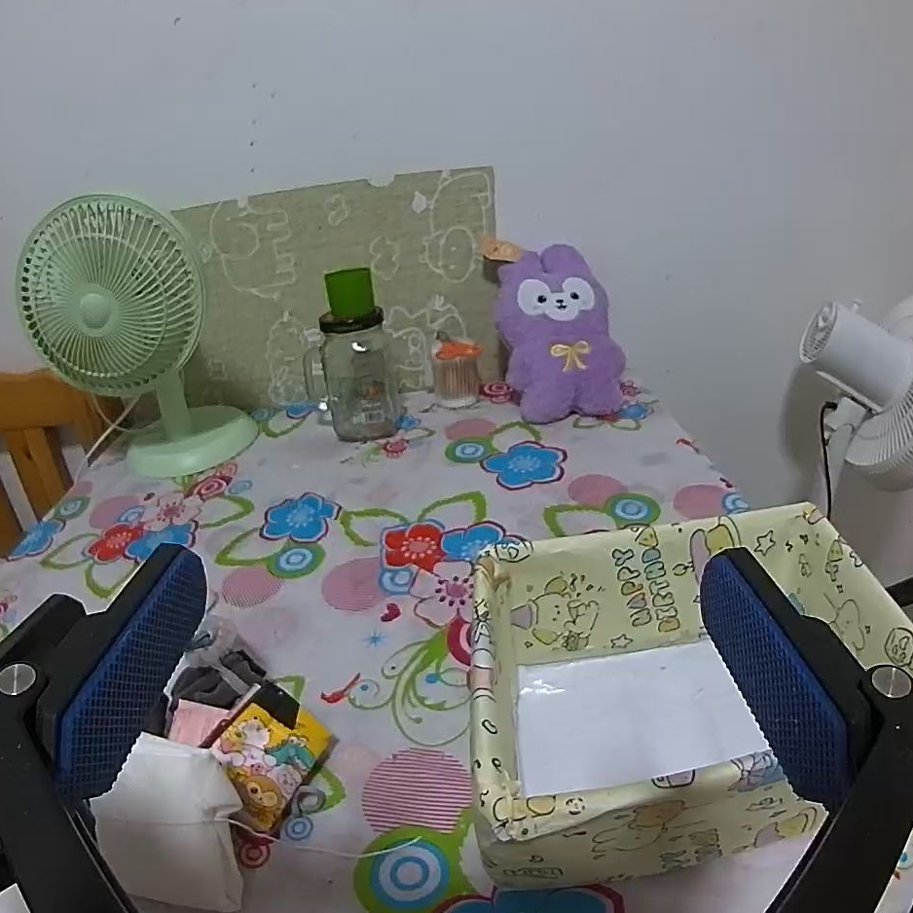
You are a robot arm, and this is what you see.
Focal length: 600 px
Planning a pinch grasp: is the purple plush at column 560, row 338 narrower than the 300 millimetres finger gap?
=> yep
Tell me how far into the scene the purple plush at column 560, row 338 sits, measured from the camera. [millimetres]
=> around 662 millimetres
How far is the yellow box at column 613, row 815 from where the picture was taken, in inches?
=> around 6.2 inches
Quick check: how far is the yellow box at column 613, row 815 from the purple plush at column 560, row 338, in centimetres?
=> around 54.5 centimetres
